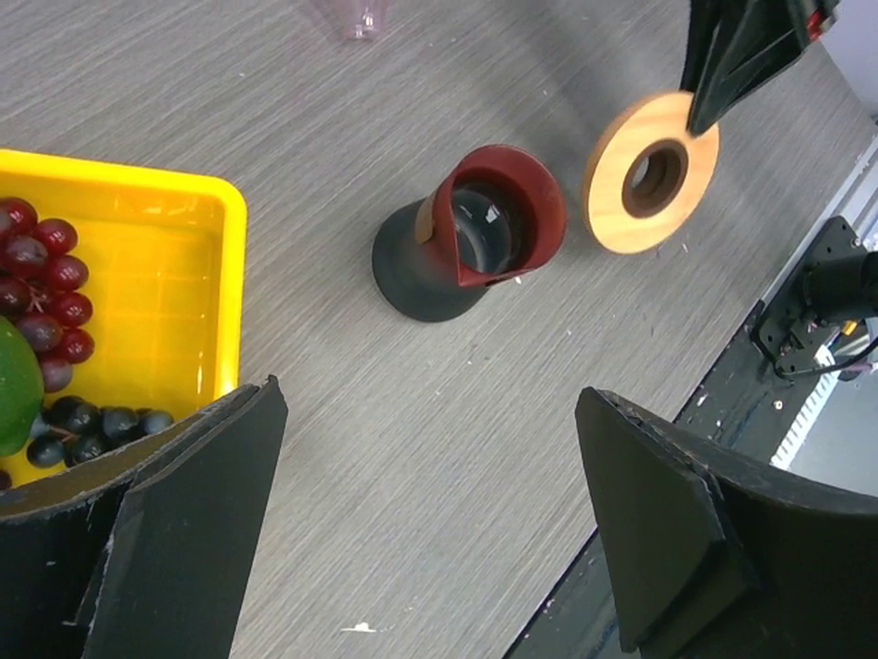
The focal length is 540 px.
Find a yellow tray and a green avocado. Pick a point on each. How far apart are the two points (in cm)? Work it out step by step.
Yellow tray: at (162, 234), depth ≈ 34.3 cm
Green avocado: at (19, 370), depth ≈ 24.9 cm
Difference in the image plane ≈ 8.3 cm
Depth difference = 34.3 − 24.9 = 9.4 cm
Straight-line distance = √(difference in the image plane² + depth difference²) = √(8.3² + 9.4²) = 12.5 cm
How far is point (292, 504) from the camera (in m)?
0.355
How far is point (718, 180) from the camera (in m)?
0.535
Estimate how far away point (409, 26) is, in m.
0.430
